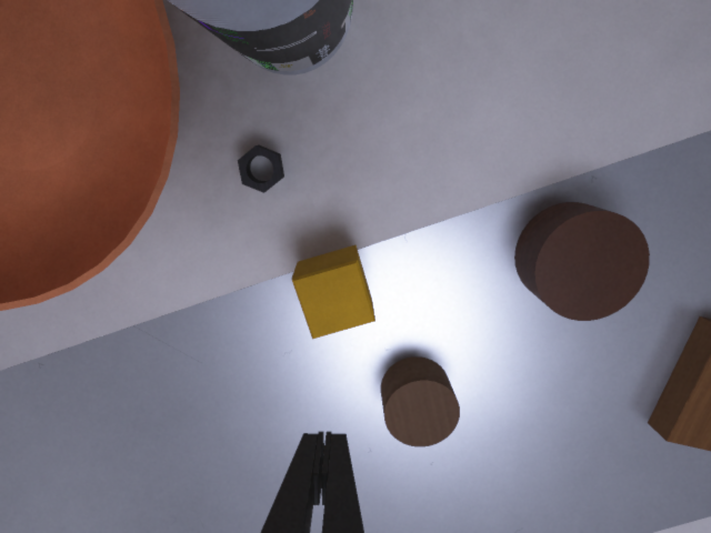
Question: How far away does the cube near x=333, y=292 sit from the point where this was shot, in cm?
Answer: 21.8 centimetres

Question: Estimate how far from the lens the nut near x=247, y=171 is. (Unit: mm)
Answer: 225 millimetres

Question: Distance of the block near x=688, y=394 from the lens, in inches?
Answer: 10.0 inches

